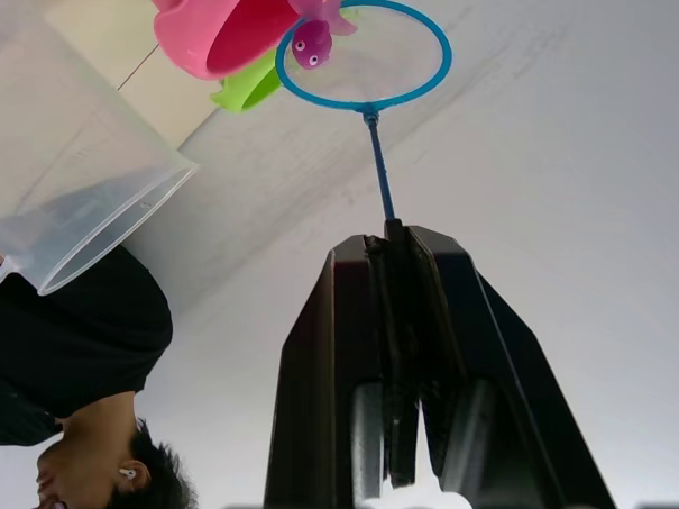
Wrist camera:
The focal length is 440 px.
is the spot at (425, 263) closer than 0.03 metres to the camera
No.
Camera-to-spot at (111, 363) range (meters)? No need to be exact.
About 0.88 metres.
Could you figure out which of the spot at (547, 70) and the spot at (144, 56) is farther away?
The spot at (547, 70).
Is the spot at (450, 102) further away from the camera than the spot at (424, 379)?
Yes.
